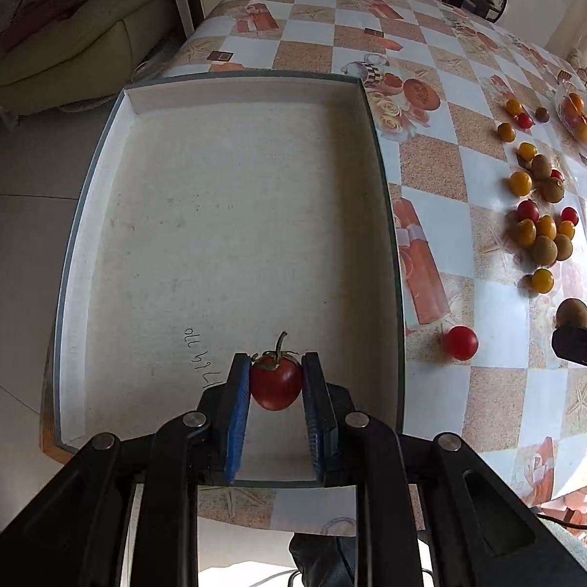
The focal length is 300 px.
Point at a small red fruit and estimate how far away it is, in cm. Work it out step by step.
Location: (274, 377)
Endpoints: (255, 399), (296, 358)
Span in the image = sqrt((296 - 255)^2 + (399 - 358)^2) = 58 px
Physical span ≈ 2.2 cm
Distance = focal length * physical span / span in the image = 300 * 2.2 / 58 = 11.4 cm
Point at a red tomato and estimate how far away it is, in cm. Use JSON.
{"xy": [460, 344], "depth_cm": 17.1}
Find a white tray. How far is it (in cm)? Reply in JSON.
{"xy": [234, 215], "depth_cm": 20.6}
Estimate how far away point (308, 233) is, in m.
0.203
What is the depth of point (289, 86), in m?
0.217
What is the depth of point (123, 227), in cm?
20.6
